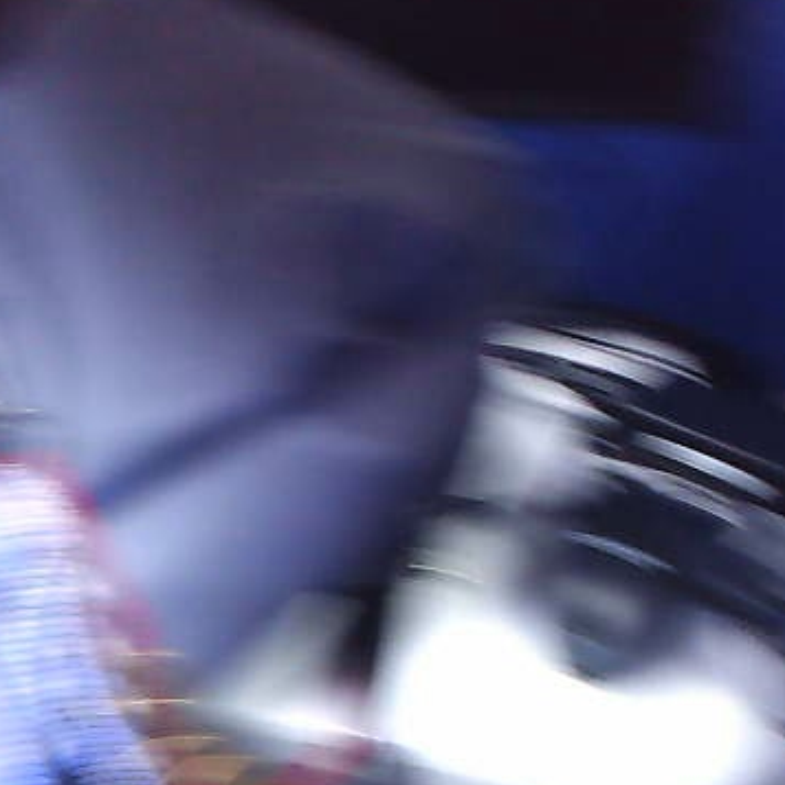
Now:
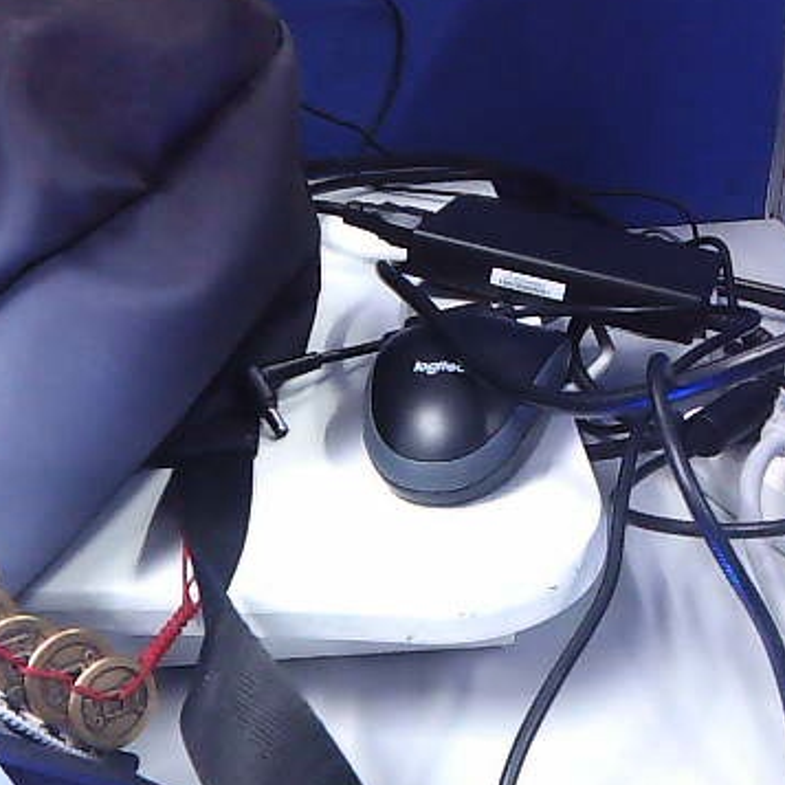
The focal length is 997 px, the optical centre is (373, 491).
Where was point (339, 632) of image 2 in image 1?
out of view
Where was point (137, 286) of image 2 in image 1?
[356, 439]
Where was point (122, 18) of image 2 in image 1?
[385, 195]
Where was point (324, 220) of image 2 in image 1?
[499, 363]
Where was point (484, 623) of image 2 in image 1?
out of view
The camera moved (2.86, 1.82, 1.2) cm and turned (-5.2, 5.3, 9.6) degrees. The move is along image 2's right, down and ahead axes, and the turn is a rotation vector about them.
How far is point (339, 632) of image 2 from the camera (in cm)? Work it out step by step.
Match in image 1: out of view, so can't triangulate
Depth: about 27.8 cm
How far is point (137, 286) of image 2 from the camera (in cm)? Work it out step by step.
Match in image 1: (356, 439)
Lens distortion: small
With the camera's turn undone = (356, 439) rotated by (5.2, -5.3, -9.6) degrees = (247, 359)
Disparity in x = 247 - 137 = 110 px
Pixels from centre = 247 - 373 = -126 px
Depth = (focal length * move right - pixels from centre * move ahead) / disparity = (997 * 2.86 - (-126) * 1.2) / 110 = (2851.42 - (-151.2)) / 110 = 3002.62 / 110 = 27.3 cm
